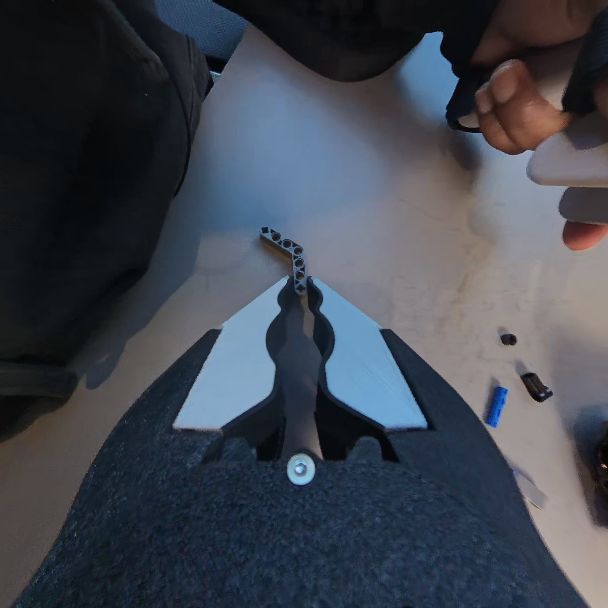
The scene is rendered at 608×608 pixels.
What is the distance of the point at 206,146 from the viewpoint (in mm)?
175

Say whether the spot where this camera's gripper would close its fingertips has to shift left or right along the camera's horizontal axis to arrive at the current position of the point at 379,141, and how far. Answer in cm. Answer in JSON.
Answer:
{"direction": "right", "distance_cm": 5.4}

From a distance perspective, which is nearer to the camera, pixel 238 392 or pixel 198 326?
pixel 238 392

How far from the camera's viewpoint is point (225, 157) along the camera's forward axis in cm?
17.4

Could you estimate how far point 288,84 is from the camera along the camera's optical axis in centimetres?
18.8

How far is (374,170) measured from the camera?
0.18m

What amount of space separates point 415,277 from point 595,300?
0.12 m

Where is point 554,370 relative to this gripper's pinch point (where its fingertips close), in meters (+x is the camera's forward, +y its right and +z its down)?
(0.007, 0.157, 0.056)

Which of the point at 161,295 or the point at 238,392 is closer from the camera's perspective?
the point at 238,392

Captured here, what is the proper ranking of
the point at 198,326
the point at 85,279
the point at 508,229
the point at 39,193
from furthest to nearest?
the point at 508,229, the point at 198,326, the point at 85,279, the point at 39,193

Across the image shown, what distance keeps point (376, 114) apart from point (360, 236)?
0.10 meters

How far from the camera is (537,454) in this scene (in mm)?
149

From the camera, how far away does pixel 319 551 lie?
0.04 meters

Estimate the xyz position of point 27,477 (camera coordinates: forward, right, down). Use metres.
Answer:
(0.131, -0.143, 0.089)

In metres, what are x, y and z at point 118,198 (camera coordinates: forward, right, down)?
(0.124, -0.090, -0.051)

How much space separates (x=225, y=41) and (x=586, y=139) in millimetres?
272

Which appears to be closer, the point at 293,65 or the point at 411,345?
the point at 411,345

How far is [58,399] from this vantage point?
0.457 feet

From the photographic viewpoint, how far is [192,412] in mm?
66

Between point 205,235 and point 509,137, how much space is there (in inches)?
7.34

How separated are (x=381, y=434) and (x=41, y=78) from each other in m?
0.15

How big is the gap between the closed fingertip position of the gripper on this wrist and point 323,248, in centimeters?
2.8

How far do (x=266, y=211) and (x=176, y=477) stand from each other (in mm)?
152

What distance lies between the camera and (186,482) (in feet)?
0.16

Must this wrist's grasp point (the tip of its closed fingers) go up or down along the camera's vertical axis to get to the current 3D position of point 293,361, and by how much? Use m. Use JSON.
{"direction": "down", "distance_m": 0.049}

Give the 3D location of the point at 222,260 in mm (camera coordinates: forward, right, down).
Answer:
(160, -51, -28)

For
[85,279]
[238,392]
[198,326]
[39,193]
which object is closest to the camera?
[238,392]
